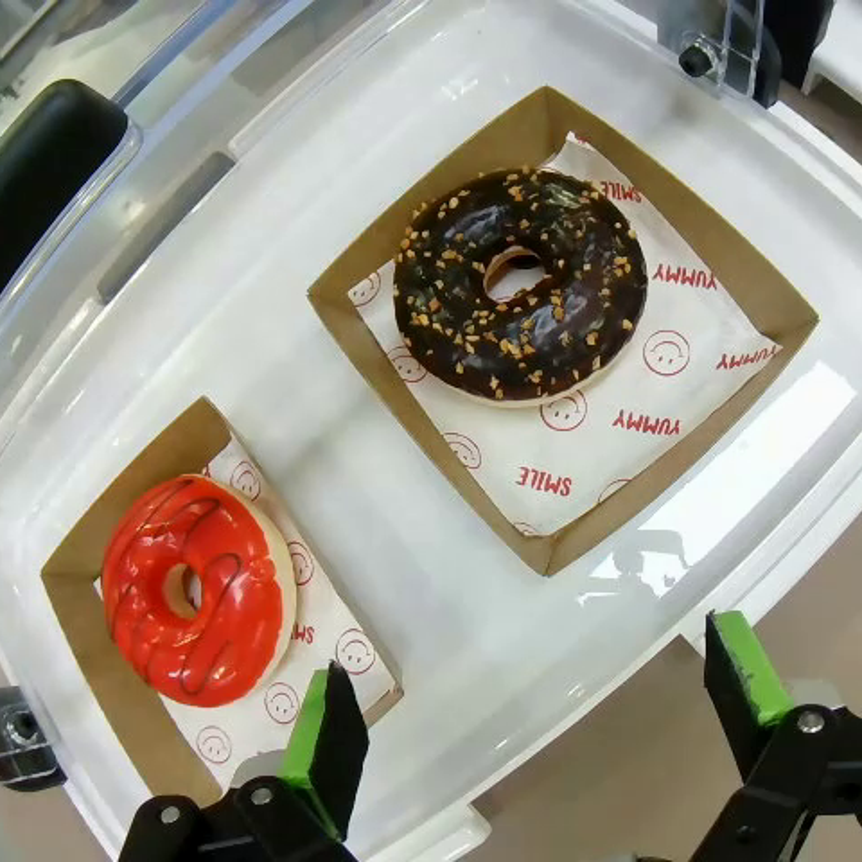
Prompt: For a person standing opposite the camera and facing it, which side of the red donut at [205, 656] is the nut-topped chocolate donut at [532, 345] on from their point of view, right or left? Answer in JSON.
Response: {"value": "left"}

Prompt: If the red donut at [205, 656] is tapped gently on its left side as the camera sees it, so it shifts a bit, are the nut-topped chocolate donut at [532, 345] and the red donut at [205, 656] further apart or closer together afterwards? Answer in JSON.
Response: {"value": "closer together"}

